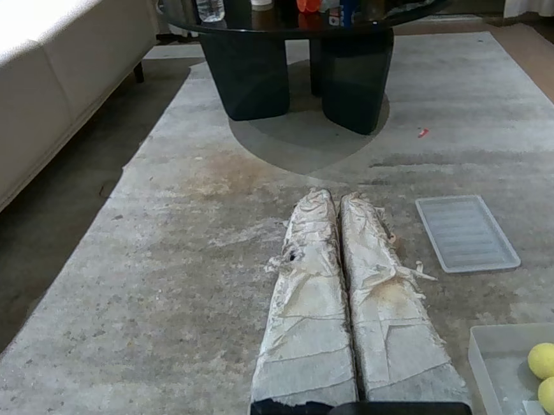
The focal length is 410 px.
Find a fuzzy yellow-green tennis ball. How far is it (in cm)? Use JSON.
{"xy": [549, 364], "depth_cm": 72.1}
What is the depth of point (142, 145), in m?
1.490
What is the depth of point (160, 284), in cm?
98.9
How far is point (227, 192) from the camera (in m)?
1.246
